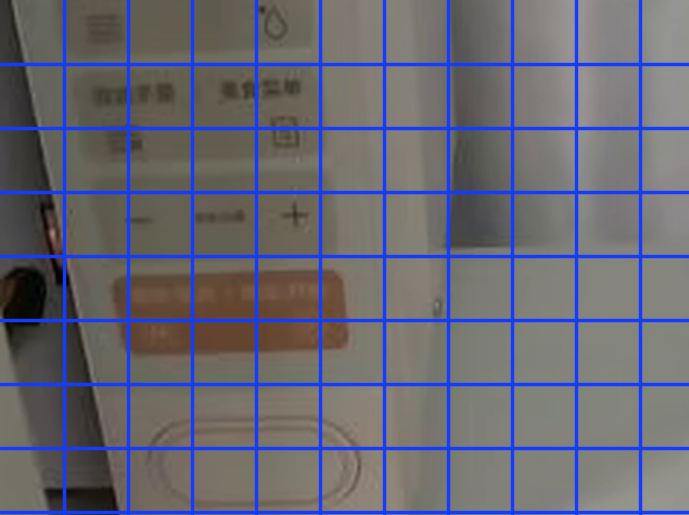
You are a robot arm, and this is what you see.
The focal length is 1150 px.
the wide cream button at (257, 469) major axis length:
57 mm
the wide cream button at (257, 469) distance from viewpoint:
310 mm
